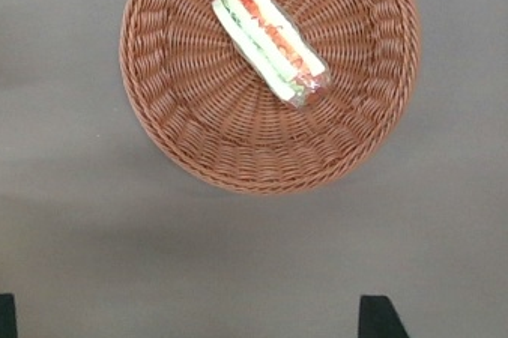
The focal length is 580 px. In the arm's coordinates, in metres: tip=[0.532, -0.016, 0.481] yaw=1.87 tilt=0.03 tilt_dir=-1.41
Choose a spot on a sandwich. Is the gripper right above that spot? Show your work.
Sandwich: pixel (269, 39)
Spot straight below the gripper: (235, 95)
Error right in the picture ≈ 0.034 m
Error up in the picture ≈ 0.062 m
Picture right, in the arm's axes = (cos(yaw), sin(yaw)) = (cos(1.87), sin(1.87)) = (-0.295, 0.956)
Picture up, in the arm's axes = (-sin(yaw), cos(yaw)) = (-0.956, -0.295)
Move = error right × picture right + error up × picture up = 0.034 × (-0.295, 0.956) + 0.062 × (-0.956, -0.295) = (-0.069, 0.014) m
Target = tip + move = (0.532, -0.016) + (-0.069, 0.014) = (0.463, -0.002) m
Length of the move = √((-0.069)² + 0.014²) = 0.070 m
Lined up (within 0.02 m)? 0.070 ≥ 0.02, so no
